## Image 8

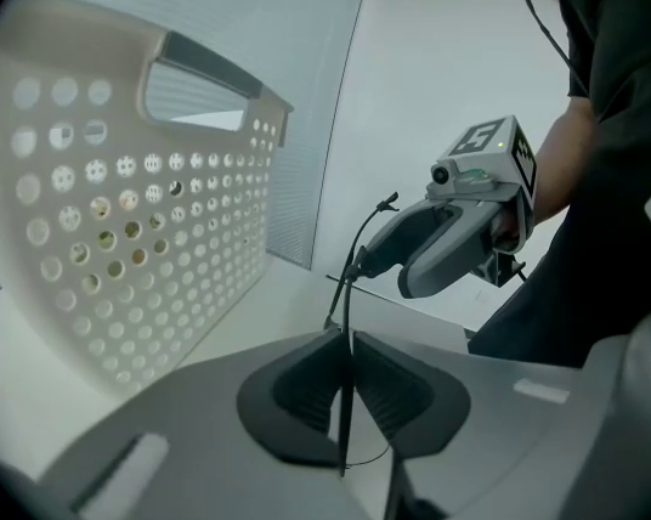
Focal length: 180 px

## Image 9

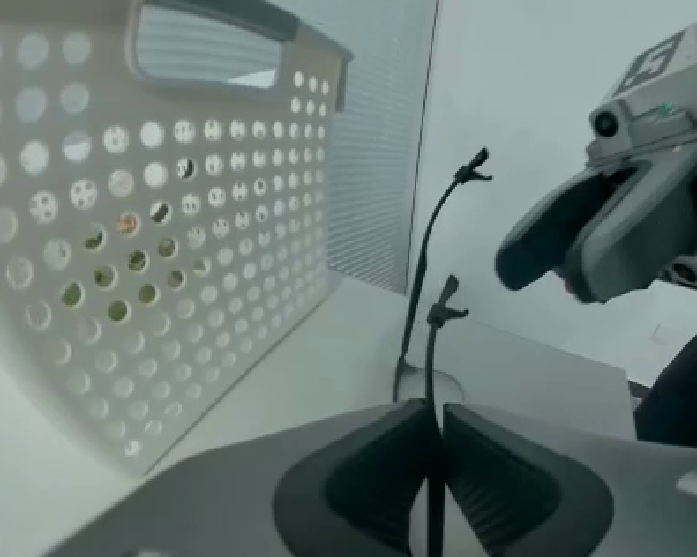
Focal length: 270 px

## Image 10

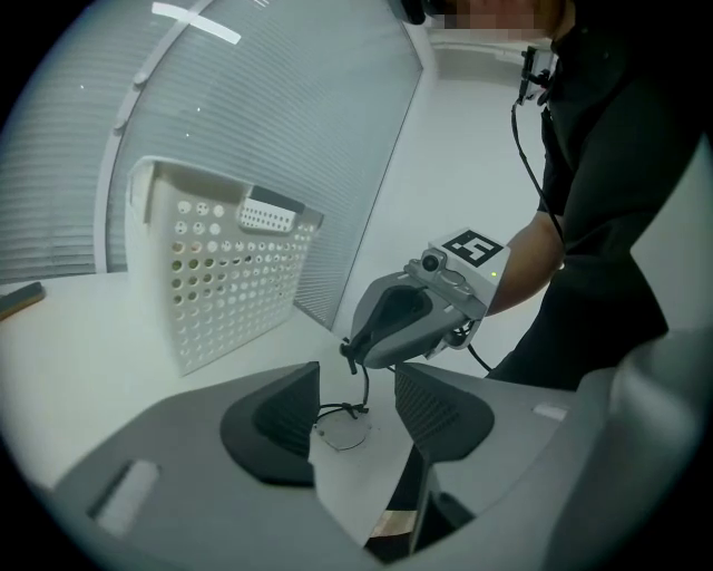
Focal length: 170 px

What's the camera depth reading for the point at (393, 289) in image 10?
0.170 metres
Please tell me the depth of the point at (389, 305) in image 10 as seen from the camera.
0.173 metres
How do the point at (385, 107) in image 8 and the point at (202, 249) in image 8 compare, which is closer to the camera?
The point at (202, 249) in image 8
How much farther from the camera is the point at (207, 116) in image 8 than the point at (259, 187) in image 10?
0.210 metres
